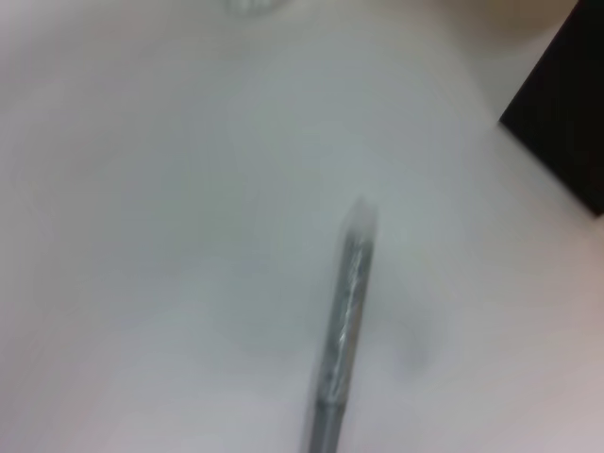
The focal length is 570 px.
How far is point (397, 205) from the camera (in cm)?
28.9
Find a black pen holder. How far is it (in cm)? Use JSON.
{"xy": [566, 124], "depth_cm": 25.2}
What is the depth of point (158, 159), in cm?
29.8
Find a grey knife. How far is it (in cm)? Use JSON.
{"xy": [344, 330], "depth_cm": 26.3}
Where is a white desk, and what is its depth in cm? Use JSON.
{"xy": [152, 237], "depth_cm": 28.5}
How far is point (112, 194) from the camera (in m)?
0.29
